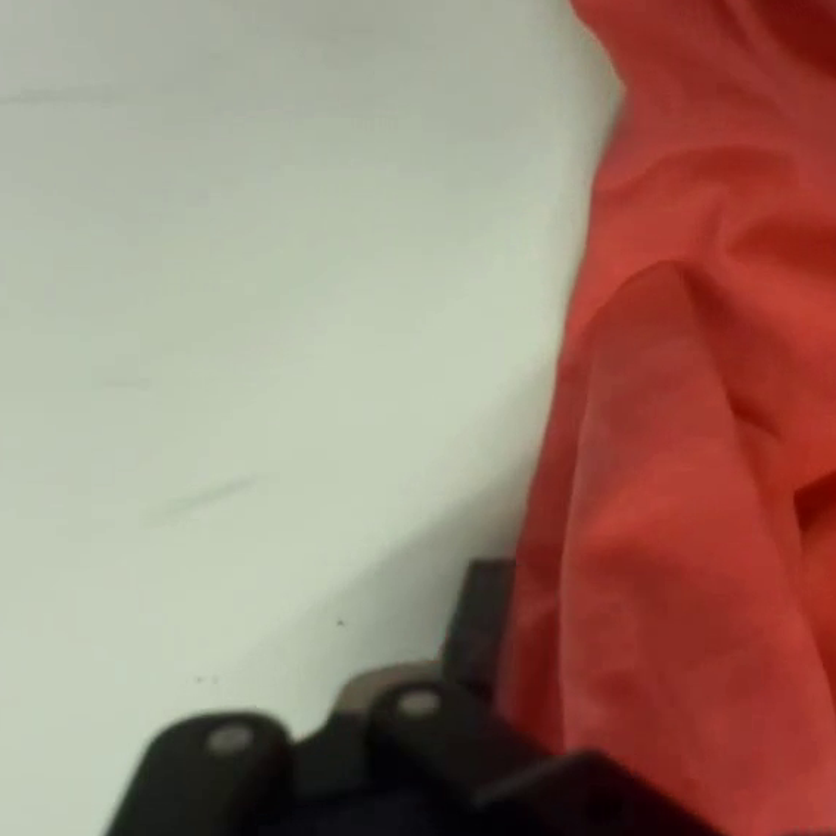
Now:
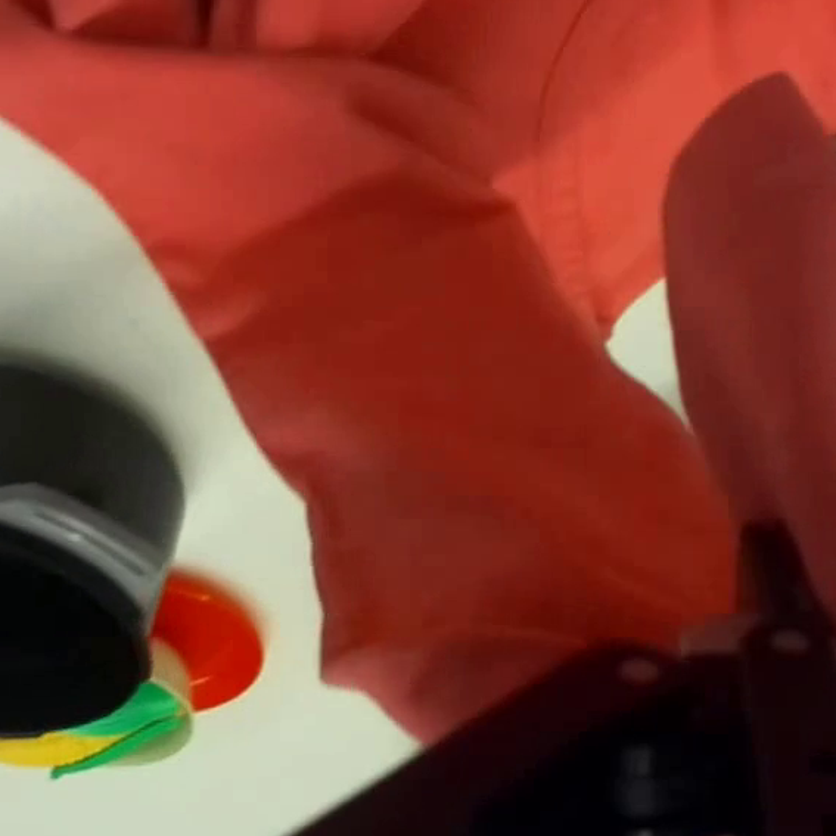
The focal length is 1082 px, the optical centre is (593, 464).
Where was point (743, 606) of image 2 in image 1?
on the gripper
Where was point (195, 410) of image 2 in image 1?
hidden
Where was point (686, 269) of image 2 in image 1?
moved
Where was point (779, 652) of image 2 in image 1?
on the gripper
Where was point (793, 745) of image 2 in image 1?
on the gripper
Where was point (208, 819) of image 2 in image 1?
out of view
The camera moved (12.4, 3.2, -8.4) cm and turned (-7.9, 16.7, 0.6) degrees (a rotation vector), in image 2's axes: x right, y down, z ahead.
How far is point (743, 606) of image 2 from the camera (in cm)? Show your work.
In image 1: it moves with the camera, so can't triangulate
Depth by eye ≈ 15.2 cm
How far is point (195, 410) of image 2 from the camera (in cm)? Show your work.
In image 1: hidden, so can't triangulate
Depth by eye ≈ 40.0 cm
